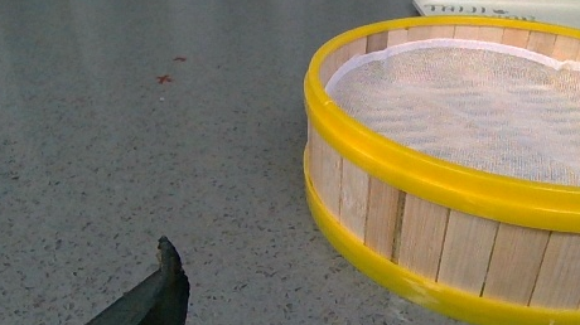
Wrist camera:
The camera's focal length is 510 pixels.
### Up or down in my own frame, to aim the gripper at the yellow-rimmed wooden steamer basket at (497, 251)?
down

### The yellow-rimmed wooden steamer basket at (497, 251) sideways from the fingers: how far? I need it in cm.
right by 4.5 centimetres

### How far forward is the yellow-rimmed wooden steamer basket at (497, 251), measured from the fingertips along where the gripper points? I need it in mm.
about 65 millimetres

